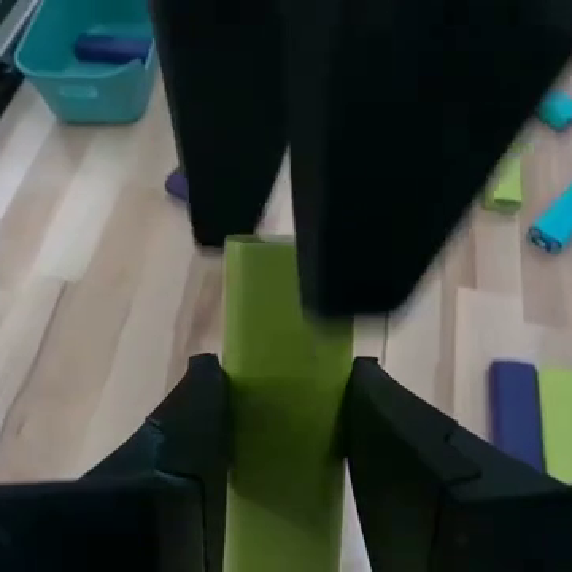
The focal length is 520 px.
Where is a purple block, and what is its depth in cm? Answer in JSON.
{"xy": [517, 431], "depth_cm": 29.5}
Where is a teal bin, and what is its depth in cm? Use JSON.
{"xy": [92, 92], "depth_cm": 42.0}
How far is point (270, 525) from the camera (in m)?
0.10
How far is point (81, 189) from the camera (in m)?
0.42
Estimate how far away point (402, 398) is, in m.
0.09
